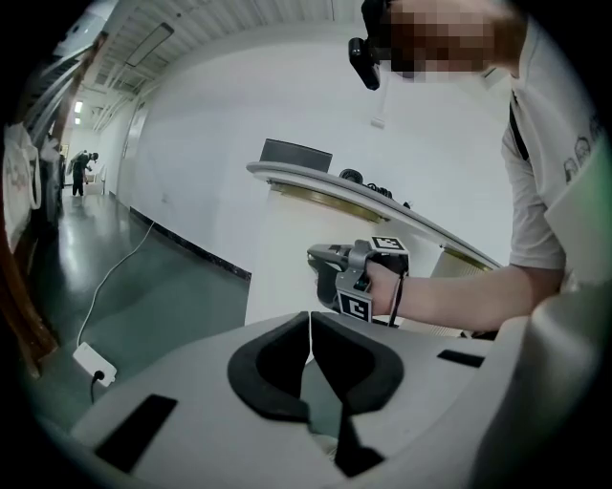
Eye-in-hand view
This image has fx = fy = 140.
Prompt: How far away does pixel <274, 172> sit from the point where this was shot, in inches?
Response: 10.7 inches

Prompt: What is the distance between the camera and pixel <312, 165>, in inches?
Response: 14.7 inches

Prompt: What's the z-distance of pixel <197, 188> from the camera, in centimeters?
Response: 100.3 centimeters

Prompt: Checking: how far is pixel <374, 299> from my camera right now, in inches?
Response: 7.6 inches

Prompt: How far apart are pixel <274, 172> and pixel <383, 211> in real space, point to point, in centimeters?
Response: 23.6 centimeters

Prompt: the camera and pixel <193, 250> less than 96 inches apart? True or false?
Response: true

